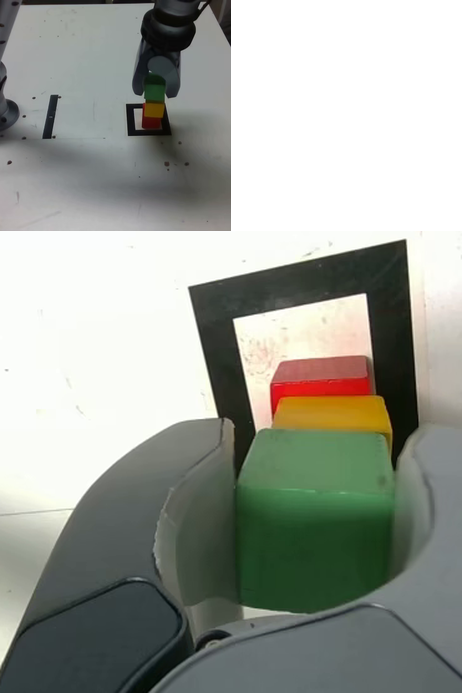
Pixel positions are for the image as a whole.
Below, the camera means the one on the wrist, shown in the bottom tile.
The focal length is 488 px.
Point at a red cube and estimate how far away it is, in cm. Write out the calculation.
Position in the image: (321, 379)
Opposite edges: (270, 389), (369, 369)
Apparent size = √((369 - 270)² + (389 - 369)²) = 101 px
Actual size ≈ 4.2 cm
Depth = focal length · actual size / apparent size = 488 · 4.2 / 101 = 20.3 cm
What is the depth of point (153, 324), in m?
0.239
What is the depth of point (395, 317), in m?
0.216
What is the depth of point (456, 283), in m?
0.205
